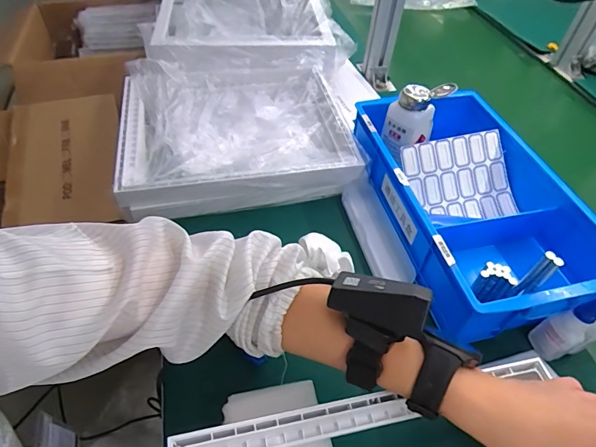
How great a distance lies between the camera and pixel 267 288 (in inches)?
12.32

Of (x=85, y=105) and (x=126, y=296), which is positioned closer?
(x=126, y=296)

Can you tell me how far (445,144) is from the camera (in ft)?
1.74

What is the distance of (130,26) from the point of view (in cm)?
129.9

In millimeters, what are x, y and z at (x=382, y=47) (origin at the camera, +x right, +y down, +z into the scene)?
(157, -329, 739)

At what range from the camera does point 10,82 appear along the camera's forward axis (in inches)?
42.16

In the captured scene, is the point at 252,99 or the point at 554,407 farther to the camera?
the point at 252,99

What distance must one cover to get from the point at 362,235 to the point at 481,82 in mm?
837

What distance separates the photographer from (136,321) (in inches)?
11.22

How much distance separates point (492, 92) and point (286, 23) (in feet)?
2.01

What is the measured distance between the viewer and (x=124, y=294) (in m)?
0.27

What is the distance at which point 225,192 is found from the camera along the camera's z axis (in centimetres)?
51.3

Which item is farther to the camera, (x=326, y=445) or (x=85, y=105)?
(x=85, y=105)

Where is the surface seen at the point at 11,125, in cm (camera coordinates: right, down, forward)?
(-62.6, -21.5, 86.6)

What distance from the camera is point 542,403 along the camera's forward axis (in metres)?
0.27

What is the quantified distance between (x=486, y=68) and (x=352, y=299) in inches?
40.33

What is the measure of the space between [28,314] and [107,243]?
7.5 cm

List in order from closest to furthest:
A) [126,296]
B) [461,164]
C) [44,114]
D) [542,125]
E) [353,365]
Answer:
1. [126,296]
2. [353,365]
3. [461,164]
4. [44,114]
5. [542,125]

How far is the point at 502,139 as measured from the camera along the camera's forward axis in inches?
21.48

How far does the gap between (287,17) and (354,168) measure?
475 millimetres

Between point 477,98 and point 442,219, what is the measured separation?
22.7 centimetres

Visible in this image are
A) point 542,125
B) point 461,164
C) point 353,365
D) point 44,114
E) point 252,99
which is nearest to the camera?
point 353,365

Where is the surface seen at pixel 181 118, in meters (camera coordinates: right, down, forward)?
(-0.180, -0.162, 0.609)
